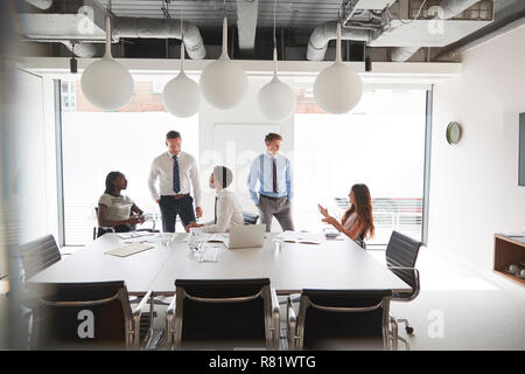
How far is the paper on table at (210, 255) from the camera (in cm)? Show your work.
Endpoints: (199, 254), (219, 253)
Actual size ~ 12.3 cm
Size in pixels = sqrt((219 - 199)**2 + (254 - 253)**2) = 20 px
Focal length ~ 400 px
Depth = focal length * actual size / size in pixels = 400 * 12.3 / 20 = 246.0 cm
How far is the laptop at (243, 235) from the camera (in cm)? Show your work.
Endpoints: (227, 237), (265, 235)
Actual size ~ 25.9 cm
Size in pixels = sqrt((265 - 227)**2 + (237 - 235)**2) = 38 px
Depth = focal length * actual size / size in pixels = 400 * 25.9 / 38 = 272.6 cm
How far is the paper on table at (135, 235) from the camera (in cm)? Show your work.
Endpoints: (117, 236), (153, 232)
Actual size ~ 28.2 cm
Size in pixels = sqrt((153 - 117)**2 + (236 - 232)**2) = 36 px
Depth = focal length * actual size / size in pixels = 400 * 28.2 / 36 = 313.3 cm
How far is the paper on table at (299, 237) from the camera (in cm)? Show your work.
Endpoints: (276, 236), (321, 239)
Actual size ~ 34.4 cm
Size in pixels = sqrt((321 - 276)**2 + (239 - 236)**2) = 45 px
Depth = focal length * actual size / size in pixels = 400 * 34.4 / 45 = 305.8 cm
